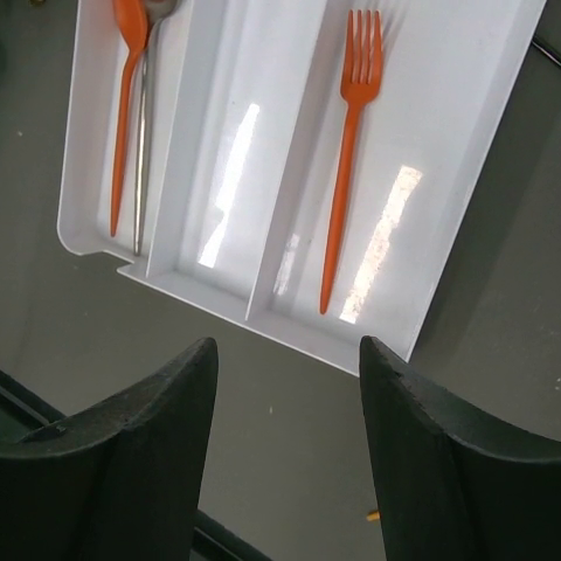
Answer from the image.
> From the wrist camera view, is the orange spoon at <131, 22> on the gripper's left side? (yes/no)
Yes
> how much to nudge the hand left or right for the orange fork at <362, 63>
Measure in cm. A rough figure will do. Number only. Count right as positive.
+4
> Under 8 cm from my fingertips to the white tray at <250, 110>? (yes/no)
No
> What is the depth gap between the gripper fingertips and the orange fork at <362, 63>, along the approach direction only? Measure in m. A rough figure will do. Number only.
0.18
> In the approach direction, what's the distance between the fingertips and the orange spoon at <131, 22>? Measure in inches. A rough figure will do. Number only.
9
